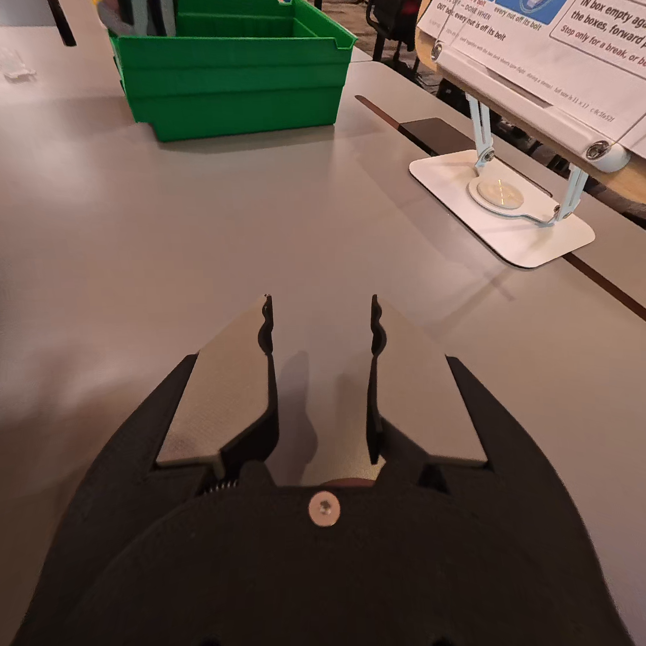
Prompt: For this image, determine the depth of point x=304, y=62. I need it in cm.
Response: 35.0 cm

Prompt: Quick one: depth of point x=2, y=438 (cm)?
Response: 17.0 cm

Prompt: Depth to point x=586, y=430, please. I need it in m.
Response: 0.216 m

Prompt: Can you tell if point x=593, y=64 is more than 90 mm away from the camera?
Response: Yes

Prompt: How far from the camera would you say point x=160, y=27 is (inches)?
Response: 14.3 in

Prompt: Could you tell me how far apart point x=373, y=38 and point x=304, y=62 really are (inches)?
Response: 175.4 in

